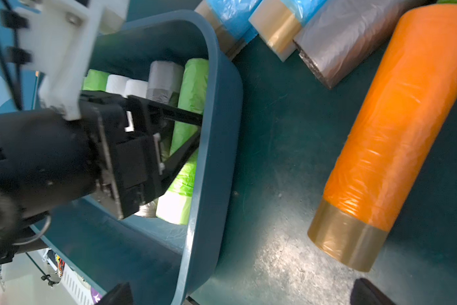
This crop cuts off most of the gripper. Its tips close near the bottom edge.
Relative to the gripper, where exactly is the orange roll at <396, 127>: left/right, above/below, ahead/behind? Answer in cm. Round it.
9 cm to the right, 5 cm up, 6 cm forward

